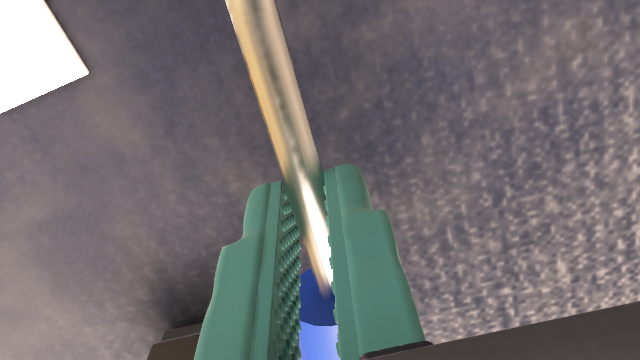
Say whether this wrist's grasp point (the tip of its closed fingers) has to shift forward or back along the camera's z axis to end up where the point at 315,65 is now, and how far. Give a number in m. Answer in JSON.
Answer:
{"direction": "forward", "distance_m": 0.088}

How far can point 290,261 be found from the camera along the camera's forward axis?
130mm

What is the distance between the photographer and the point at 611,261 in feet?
0.97

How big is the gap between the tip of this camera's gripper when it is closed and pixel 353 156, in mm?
113

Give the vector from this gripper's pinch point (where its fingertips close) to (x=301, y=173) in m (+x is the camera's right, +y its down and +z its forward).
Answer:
(-0.003, -0.009, -0.011)

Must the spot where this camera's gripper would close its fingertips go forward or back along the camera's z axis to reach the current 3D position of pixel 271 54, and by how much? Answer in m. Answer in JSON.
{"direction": "back", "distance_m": 0.025}

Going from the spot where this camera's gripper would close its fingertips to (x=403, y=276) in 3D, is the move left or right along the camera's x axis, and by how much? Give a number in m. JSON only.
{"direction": "right", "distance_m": 0.018}

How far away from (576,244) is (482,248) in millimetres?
54

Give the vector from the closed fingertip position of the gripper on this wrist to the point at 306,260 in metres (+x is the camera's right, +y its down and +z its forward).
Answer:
(-0.005, 0.039, 0.138)

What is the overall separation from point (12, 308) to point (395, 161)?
238 mm

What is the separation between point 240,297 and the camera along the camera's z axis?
103 millimetres

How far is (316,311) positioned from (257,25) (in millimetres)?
88

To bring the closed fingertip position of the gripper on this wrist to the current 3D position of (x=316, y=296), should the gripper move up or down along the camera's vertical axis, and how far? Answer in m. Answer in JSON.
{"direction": "down", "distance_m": 0.031}

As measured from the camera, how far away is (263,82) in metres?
0.13

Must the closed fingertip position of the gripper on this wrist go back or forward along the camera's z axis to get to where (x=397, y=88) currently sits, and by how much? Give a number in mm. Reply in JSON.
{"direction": "forward", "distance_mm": 94}

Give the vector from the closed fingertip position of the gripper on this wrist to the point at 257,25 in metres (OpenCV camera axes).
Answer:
(-0.013, -0.044, -0.029)

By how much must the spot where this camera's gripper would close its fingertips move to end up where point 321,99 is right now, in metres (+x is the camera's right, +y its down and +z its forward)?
(0.003, -0.046, 0.096)

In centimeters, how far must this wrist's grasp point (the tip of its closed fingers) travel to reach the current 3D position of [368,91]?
11.0

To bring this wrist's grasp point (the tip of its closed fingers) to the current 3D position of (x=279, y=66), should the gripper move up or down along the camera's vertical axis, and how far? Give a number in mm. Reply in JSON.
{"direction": "up", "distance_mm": 35}

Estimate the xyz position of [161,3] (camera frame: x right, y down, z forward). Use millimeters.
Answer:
(-70, -78, 226)
